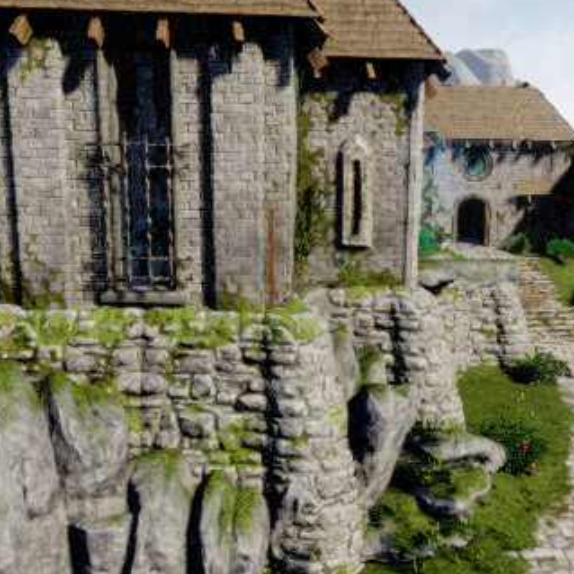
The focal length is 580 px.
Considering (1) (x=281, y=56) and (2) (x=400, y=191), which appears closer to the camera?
(1) (x=281, y=56)

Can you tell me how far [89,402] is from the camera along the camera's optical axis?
11.5 meters

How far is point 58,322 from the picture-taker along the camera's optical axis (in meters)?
12.0

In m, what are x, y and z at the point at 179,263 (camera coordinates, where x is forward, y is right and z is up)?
(11.98, -2.13, 0.47)

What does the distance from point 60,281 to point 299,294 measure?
5.15 m

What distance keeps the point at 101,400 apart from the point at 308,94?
337 inches

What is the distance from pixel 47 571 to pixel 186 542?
2357mm

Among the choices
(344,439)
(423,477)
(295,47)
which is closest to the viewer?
(344,439)

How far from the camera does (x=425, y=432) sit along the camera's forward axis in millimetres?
13431

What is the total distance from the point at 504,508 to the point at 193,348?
26.2ft

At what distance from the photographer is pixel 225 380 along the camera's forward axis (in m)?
11.8

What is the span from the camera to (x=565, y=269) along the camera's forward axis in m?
28.7

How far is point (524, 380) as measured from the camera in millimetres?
20541

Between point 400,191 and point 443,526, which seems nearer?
point 443,526

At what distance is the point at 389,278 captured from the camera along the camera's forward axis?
1493cm

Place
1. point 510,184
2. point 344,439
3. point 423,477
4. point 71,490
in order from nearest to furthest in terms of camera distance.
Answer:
point 71,490
point 344,439
point 423,477
point 510,184

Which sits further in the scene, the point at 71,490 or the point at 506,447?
the point at 506,447

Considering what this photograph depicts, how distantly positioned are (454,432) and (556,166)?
23.5 metres

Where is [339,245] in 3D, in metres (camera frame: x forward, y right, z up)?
(14.78, 1.41, 1.06)

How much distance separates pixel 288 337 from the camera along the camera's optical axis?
37.6 ft

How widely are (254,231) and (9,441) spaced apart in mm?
5716

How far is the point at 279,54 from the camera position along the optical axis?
1134cm

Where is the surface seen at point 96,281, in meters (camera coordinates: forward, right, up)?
(12.25, -3.84, 0.11)
